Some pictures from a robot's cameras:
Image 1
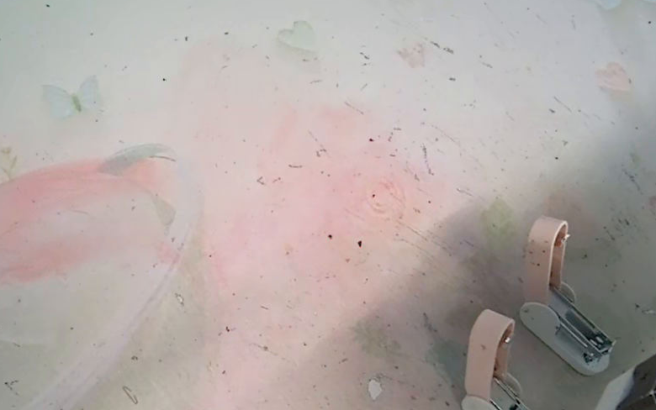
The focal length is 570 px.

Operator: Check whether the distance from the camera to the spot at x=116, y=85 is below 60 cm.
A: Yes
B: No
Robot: A
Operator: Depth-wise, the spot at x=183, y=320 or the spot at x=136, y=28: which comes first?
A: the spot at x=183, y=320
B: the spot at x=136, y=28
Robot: A
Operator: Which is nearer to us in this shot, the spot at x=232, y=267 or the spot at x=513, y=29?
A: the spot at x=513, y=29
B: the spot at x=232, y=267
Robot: B
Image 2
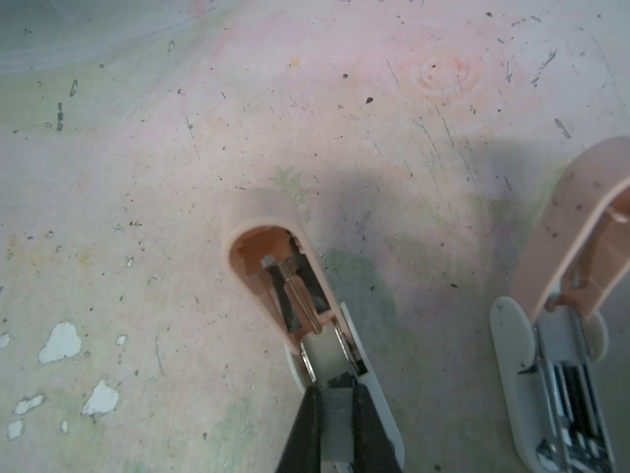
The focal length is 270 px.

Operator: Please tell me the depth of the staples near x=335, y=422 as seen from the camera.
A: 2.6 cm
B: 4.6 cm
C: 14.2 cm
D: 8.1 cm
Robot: D
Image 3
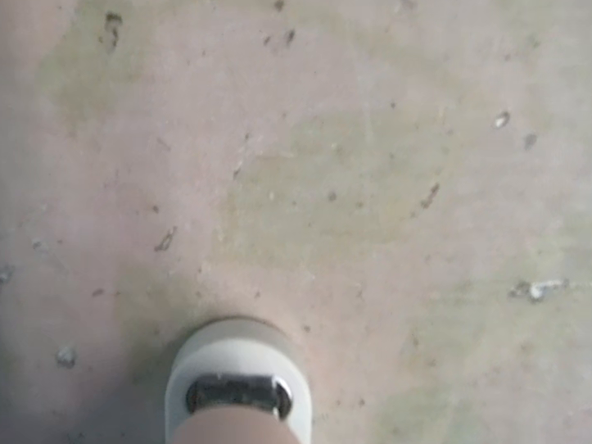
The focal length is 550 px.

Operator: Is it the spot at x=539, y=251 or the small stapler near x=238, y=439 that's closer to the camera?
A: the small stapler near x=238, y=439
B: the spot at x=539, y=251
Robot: A
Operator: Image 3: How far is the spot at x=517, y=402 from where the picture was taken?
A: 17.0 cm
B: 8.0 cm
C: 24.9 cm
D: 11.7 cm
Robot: D
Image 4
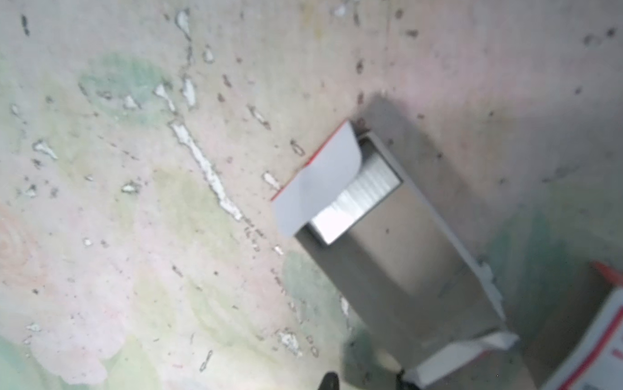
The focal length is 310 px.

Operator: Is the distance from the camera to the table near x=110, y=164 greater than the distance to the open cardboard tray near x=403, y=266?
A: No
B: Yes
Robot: B
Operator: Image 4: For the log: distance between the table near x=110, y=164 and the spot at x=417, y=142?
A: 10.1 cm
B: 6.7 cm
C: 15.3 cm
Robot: A
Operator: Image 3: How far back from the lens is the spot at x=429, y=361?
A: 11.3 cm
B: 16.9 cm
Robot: A
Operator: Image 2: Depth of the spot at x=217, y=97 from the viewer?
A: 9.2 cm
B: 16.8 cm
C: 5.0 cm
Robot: B
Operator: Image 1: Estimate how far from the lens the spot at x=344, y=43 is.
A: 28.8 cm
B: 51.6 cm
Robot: B
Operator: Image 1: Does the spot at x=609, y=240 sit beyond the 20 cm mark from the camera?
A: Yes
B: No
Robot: A
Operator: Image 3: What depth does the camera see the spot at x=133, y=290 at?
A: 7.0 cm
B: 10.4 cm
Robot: B
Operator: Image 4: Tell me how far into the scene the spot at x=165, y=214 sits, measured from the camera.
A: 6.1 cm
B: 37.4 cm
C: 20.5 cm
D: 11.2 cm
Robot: D
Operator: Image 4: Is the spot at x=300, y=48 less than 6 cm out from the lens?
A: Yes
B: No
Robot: B
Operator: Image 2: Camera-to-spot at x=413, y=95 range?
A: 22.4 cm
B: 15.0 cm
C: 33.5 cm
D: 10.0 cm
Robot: B
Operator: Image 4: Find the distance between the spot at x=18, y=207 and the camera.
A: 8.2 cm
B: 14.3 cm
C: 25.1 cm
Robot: B
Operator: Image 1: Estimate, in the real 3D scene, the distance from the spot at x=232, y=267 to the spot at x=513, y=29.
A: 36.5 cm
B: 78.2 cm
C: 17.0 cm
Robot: A
